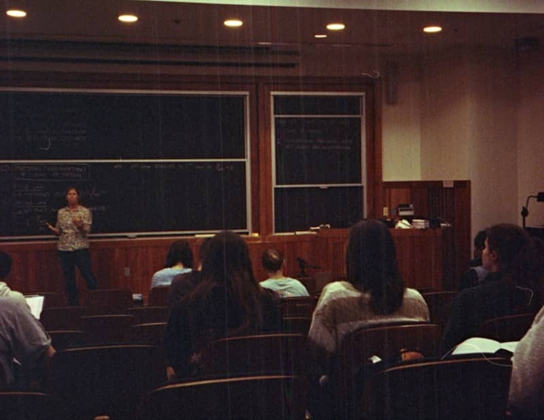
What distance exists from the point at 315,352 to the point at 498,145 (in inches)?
266

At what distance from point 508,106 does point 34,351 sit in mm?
7563

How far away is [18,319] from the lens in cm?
282

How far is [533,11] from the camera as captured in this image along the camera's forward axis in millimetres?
6887

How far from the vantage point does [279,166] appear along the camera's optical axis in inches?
363

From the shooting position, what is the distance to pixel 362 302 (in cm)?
285

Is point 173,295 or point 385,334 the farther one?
point 173,295

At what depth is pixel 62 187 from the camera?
8578 mm

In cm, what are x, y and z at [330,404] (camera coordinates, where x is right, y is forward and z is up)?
(24, 292, -81)

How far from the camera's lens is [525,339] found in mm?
1734

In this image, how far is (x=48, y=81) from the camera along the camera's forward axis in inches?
332

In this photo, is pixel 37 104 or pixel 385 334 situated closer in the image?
pixel 385 334

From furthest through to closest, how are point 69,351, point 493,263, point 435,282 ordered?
point 435,282
point 493,263
point 69,351

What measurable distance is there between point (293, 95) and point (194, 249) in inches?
95.0

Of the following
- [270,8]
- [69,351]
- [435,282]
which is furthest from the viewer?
[435,282]

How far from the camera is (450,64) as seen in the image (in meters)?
9.09

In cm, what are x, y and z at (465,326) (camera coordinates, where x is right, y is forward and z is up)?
(77, 281, -46)

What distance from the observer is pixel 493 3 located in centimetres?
677

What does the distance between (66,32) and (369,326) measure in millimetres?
6102

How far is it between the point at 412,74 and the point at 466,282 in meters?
5.56

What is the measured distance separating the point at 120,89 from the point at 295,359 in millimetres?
6677

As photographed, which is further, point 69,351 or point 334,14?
point 334,14

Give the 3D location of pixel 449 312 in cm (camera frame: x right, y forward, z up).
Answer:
(75, 296, -43)
